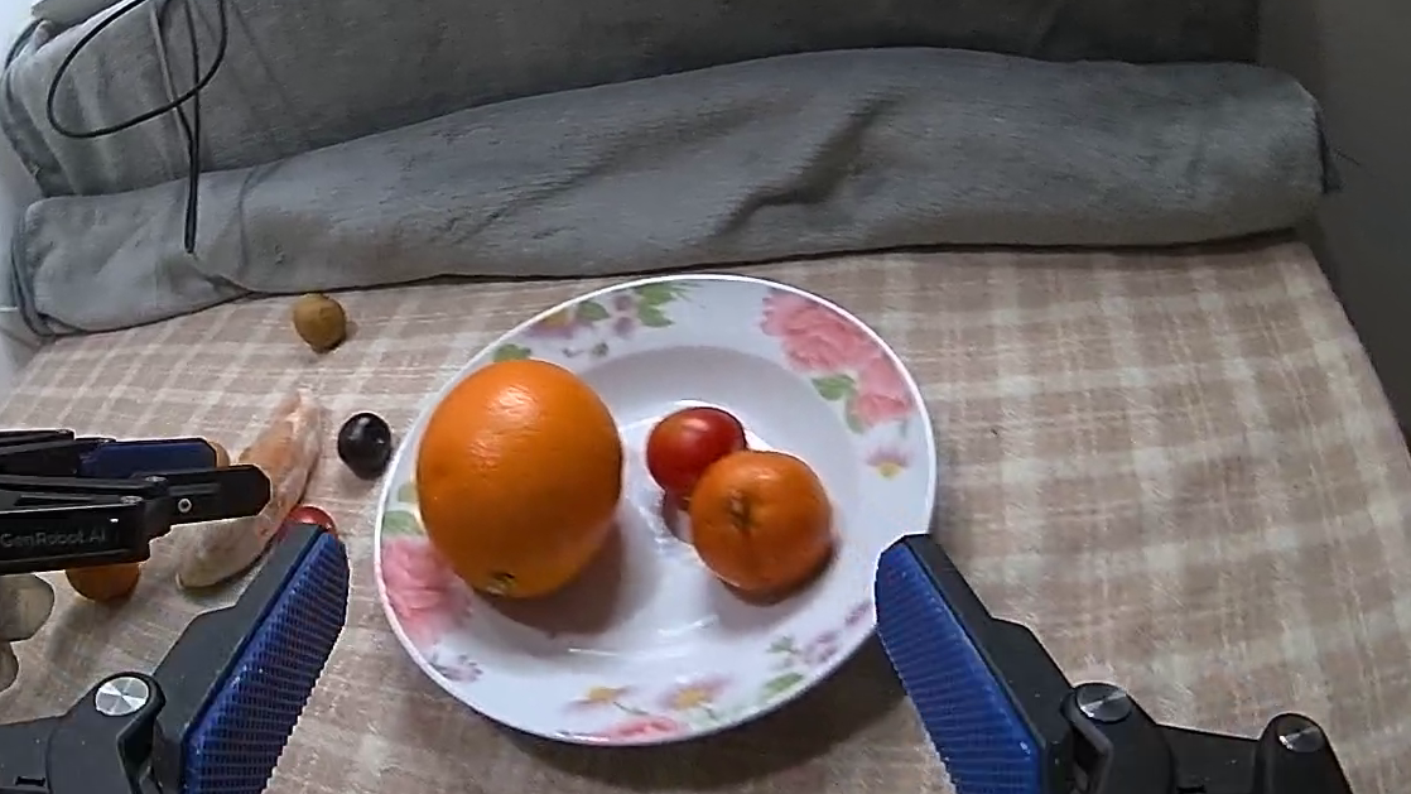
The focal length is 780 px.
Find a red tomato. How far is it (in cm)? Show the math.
Position in the image: (696, 437)
Endpoints: (654, 478), (726, 412)
Size in pixels = √((726 - 654)² + (478 - 412)²) = 98 px
Physical size ≈ 3.1 cm
Distance from the camera = focal length · physical size / size in pixels = 780 · 3.1 / 98 = 24.7 cm
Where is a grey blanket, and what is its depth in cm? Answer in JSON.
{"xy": [899, 147], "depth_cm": 30.7}
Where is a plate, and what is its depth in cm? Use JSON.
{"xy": [646, 648], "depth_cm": 21.4}
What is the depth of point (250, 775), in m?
0.074
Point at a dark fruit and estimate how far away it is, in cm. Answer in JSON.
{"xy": [365, 437], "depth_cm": 30.6}
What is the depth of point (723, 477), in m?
0.212
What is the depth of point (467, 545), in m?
0.210
